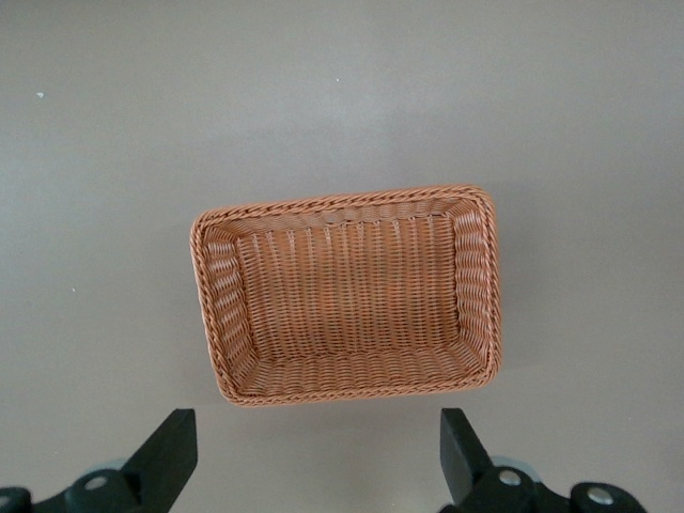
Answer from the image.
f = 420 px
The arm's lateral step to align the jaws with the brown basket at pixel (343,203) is 0.8 centimeters to the right.
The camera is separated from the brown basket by 45.7 centimeters.
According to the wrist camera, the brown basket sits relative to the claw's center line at 9.9 centimeters up.
